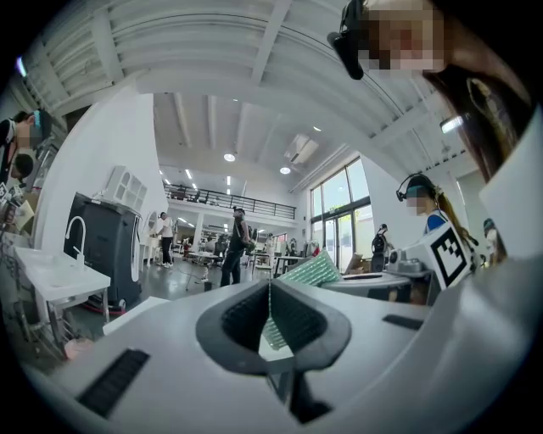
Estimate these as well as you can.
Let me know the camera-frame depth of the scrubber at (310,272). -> 0.15 metres
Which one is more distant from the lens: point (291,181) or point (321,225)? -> point (291,181)
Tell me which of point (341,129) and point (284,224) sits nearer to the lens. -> point (341,129)
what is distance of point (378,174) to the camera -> 2.84 metres
